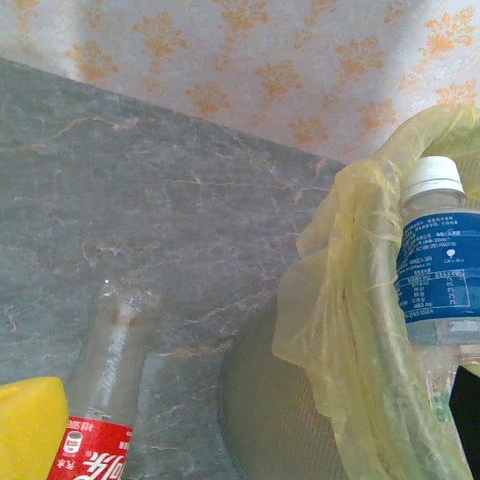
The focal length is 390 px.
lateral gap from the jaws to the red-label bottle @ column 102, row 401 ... 11.8 cm to the left
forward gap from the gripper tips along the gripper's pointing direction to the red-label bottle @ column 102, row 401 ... 14.4 cm
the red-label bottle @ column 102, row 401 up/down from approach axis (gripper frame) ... 16.8 cm down
